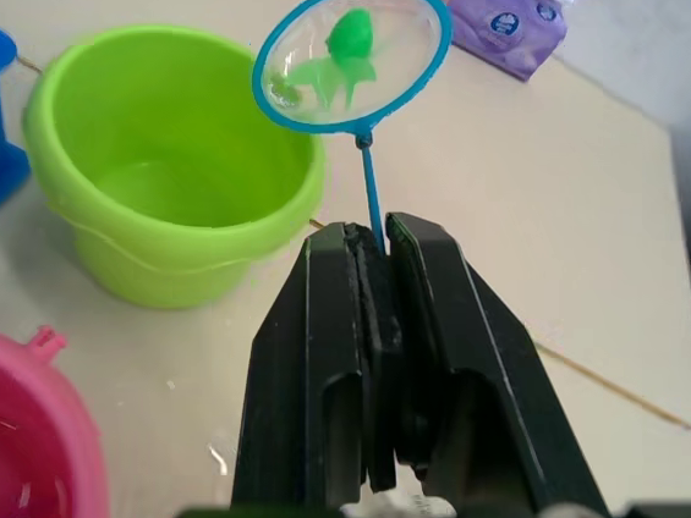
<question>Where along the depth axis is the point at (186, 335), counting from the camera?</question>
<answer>~23.4 cm</answer>
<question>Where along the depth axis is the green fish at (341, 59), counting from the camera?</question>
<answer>~17.0 cm</answer>
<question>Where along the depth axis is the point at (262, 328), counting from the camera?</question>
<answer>~6.8 cm</answer>
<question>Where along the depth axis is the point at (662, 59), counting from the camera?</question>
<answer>~52.7 cm</answer>
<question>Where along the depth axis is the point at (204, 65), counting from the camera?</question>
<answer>~21.3 cm</answer>
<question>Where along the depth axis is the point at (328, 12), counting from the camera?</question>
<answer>~17.4 cm</answer>
